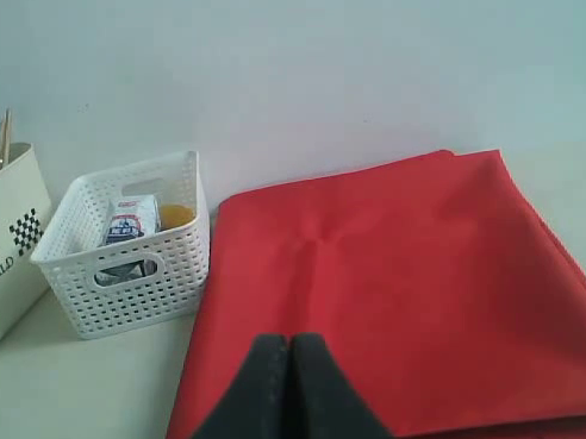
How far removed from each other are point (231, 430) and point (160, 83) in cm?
60.6

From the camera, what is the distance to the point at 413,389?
1.232 ft

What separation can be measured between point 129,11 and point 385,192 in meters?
0.328

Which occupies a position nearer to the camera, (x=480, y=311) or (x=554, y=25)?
(x=480, y=311)

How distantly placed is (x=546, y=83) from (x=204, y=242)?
42.0 cm

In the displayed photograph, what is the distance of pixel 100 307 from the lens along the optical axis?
512 millimetres

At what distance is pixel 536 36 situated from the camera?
63.6 cm

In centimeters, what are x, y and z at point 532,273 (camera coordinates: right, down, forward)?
(18.1, 4.0, 44.9)

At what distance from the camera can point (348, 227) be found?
0.591 metres

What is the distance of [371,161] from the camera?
0.695 m

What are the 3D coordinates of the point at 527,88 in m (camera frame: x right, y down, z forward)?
(0.261, -0.147, 0.663)

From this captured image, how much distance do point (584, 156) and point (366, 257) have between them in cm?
29.8

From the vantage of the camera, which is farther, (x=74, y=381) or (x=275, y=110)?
(x=275, y=110)

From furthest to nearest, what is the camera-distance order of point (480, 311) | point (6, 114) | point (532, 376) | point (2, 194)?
point (6, 114), point (2, 194), point (480, 311), point (532, 376)

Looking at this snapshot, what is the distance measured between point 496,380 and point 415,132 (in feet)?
1.227

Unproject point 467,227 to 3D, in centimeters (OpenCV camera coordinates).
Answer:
(16.0, 0.8, 54.1)

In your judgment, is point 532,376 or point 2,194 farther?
point 2,194

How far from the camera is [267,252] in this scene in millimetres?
569

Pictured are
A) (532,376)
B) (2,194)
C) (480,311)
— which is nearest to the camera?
(532,376)

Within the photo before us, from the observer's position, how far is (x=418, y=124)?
2.220 ft

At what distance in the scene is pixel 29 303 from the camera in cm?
59.3

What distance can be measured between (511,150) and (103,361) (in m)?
0.504

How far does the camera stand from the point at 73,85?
2.103 feet
